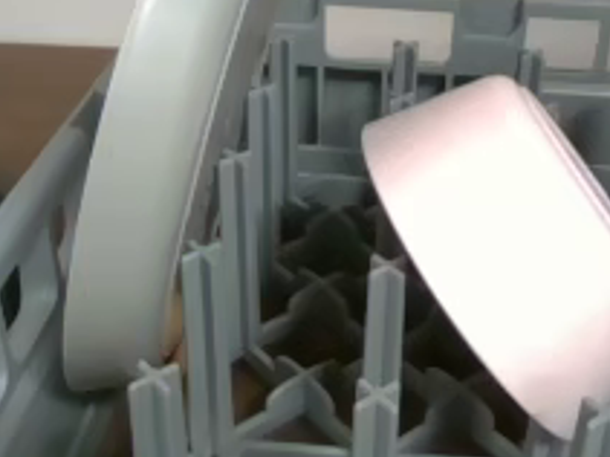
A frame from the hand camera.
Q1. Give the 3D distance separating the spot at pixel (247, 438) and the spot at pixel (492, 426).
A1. 7.9 cm.

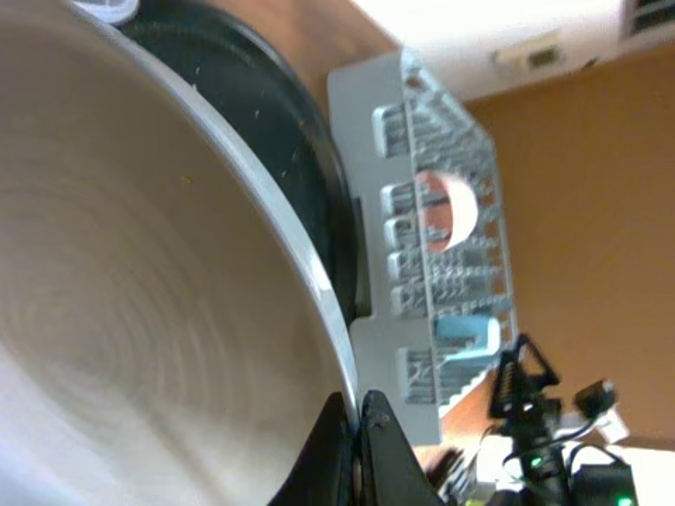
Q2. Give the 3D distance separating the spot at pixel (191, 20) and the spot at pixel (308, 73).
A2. 19.4 cm.

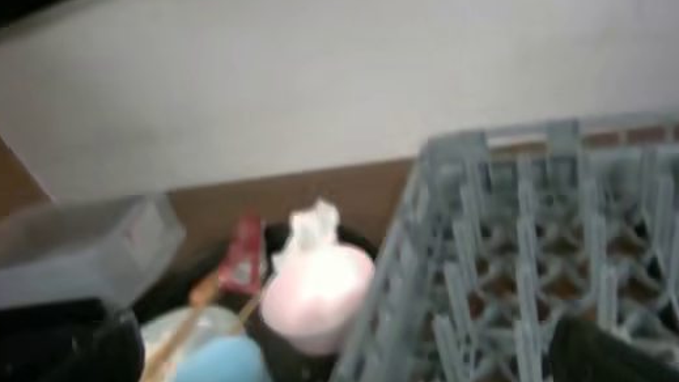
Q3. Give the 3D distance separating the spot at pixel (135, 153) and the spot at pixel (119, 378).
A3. 85.9 cm.

